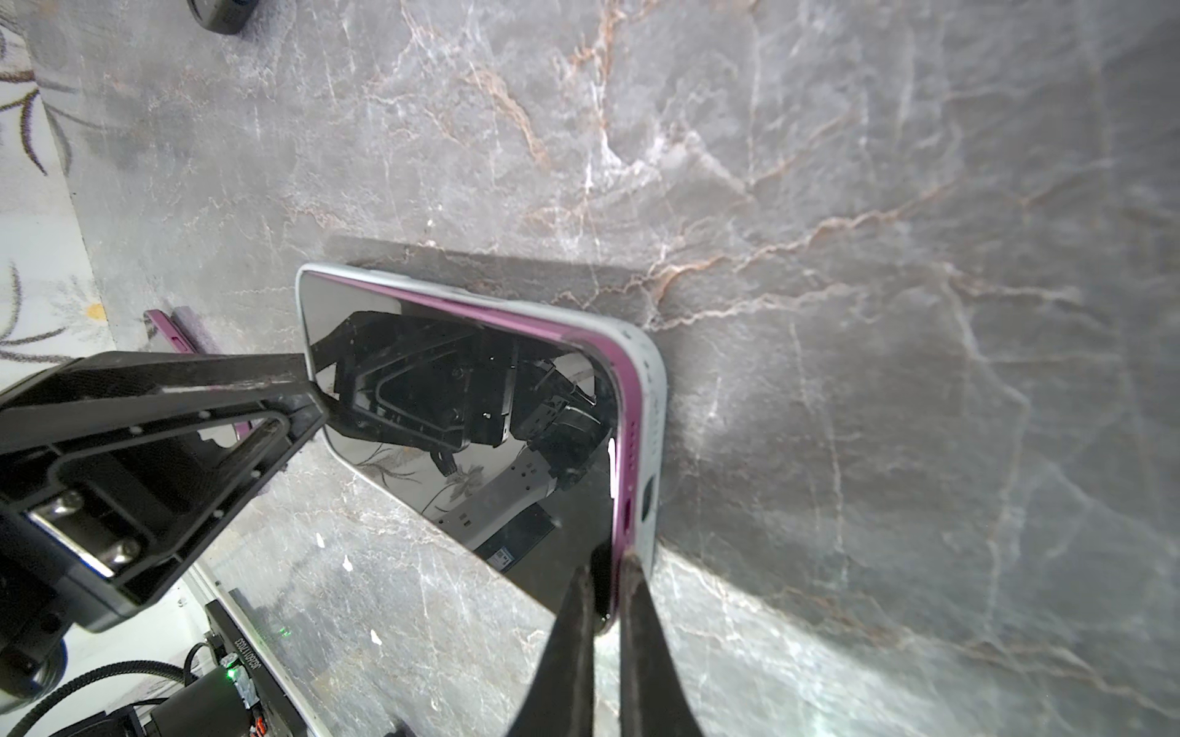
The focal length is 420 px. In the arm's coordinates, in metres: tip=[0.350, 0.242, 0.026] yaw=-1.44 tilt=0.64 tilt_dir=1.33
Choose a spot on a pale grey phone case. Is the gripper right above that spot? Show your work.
Pale grey phone case: at (652, 409)
Going straight down, the gripper lands at: (639, 545)
Error right in the image: about 0.006 m
Error up in the image: about 0.039 m
Image right, in the arm's axes = (cos(yaw), sin(yaw)) = (cos(-1.44), sin(-1.44)) = (0.130, -0.991)
Image up, in the arm's axes = (-sin(yaw), cos(yaw)) = (0.991, 0.130)
Move = error right * image right + error up * image up = 0.006 * (0.130, -0.991) + 0.039 * (0.991, 0.130) = (0.039, -0.001) m
New position = tip + move = (0.350, 0.242) + (0.039, -0.001) = (0.389, 0.241) m
Distance to move = sqrt(0.039^2 + (-0.001)^2) = 0.039 m
Lined up (within 0.02 m)? 0.039 >= 0.02, so no
